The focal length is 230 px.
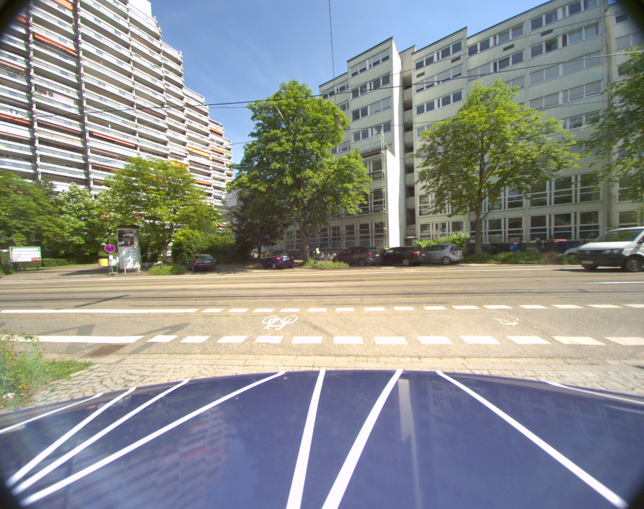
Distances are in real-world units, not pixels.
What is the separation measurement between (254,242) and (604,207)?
3414 cm

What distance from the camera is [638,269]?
30.6ft

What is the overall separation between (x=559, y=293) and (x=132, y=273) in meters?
27.4

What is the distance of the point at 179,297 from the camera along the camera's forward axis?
336 inches

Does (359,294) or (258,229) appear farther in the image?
(258,229)

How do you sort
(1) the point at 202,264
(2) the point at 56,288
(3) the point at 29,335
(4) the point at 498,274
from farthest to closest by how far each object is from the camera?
(1) the point at 202,264 → (2) the point at 56,288 → (4) the point at 498,274 → (3) the point at 29,335

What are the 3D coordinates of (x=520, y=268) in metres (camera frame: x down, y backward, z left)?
(0.86, -14.22, -12.49)

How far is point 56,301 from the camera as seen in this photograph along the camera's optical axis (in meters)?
8.85

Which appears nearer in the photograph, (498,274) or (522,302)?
(522,302)

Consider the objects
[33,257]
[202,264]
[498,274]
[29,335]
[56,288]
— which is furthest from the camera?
[33,257]

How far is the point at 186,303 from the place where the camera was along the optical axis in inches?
298

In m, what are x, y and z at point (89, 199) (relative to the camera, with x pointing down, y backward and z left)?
(-8.21, -34.16, 34.81)

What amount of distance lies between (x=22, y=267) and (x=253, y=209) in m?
35.8

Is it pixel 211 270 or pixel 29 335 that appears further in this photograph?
pixel 211 270

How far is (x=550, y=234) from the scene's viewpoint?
944 inches

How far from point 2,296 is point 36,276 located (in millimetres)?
15876

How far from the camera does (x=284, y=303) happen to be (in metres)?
6.99

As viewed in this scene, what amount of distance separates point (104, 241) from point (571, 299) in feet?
158

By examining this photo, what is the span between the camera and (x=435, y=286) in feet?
28.8

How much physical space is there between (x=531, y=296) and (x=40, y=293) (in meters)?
20.5

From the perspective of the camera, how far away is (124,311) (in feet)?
22.6

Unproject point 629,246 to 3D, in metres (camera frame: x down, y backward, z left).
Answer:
(-0.36, -9.80, -13.33)

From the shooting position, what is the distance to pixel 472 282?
939 cm
